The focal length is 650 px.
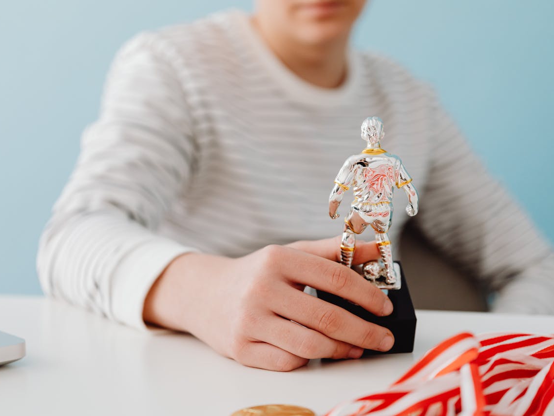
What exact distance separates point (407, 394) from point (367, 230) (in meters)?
0.65

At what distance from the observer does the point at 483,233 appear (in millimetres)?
1140

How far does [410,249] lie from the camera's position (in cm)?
113

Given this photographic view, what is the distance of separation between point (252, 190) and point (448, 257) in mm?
400

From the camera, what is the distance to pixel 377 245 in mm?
495

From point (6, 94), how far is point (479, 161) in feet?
4.39

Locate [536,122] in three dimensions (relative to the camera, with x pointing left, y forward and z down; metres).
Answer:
(-0.64, 1.62, -0.21)

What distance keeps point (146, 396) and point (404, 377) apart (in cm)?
17

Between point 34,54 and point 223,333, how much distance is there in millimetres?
1569

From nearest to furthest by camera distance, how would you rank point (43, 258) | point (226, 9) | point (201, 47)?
1. point (43, 258)
2. point (201, 47)
3. point (226, 9)

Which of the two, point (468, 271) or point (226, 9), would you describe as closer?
point (468, 271)

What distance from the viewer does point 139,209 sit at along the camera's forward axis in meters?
0.82

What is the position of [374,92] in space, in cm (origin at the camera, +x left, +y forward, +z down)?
(-17, 114, -20)

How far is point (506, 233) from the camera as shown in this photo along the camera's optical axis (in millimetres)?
1137

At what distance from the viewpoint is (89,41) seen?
183 centimetres

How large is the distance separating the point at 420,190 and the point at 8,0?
1338 mm

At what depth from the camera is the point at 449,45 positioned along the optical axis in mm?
1628

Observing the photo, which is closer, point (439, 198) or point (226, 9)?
point (439, 198)

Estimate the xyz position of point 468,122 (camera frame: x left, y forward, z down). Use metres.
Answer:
(-0.48, 1.63, -0.21)

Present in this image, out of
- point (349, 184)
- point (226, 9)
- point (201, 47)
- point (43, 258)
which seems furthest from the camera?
point (226, 9)

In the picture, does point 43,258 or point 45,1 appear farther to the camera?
point 45,1

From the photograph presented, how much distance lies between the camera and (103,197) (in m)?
0.78

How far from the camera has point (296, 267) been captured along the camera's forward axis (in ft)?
1.58
